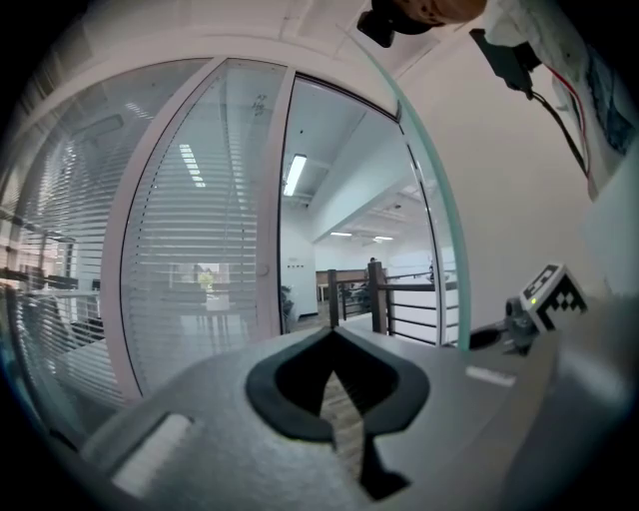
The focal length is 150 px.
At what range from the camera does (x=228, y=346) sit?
0.943 feet

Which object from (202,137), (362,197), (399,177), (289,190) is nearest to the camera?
(202,137)

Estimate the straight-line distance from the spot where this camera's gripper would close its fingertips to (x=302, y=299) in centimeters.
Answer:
391.3

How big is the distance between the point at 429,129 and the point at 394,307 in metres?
1.88

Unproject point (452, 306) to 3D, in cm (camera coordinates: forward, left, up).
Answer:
(68.4, -75.4, -31.1)

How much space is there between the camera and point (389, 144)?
1690mm

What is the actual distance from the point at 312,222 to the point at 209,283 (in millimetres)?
3814

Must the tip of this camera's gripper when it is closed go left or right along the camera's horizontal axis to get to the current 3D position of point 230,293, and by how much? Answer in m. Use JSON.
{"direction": "left", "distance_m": 0.225}

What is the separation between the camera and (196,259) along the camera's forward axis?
0.968 ft

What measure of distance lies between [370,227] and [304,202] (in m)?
2.15

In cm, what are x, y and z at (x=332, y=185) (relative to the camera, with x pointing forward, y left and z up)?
(301.8, -21.9, 145.2)

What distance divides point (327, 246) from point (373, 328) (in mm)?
2715

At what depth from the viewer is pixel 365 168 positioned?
2.14m

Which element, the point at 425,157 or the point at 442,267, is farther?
the point at 425,157

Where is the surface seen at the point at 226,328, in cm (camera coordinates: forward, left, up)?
(29.5, 22.6, -17.7)

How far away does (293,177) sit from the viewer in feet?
7.97

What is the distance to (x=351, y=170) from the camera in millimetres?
2451

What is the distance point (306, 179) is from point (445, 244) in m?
3.39

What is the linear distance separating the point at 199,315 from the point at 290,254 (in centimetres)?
367.1

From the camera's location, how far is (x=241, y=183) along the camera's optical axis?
14.13 inches

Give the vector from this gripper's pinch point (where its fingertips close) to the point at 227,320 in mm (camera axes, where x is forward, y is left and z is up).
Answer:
(190, 231, -105)

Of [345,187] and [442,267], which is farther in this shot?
[345,187]

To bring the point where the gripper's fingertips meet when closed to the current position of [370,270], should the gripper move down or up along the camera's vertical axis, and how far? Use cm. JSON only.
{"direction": "down", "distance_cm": 17.6}

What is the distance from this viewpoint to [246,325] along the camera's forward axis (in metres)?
0.31

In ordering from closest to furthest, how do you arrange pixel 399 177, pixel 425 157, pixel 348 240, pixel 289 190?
pixel 425 157 → pixel 399 177 → pixel 289 190 → pixel 348 240

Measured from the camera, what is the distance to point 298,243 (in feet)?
13.24

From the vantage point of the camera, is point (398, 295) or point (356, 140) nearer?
point (398, 295)
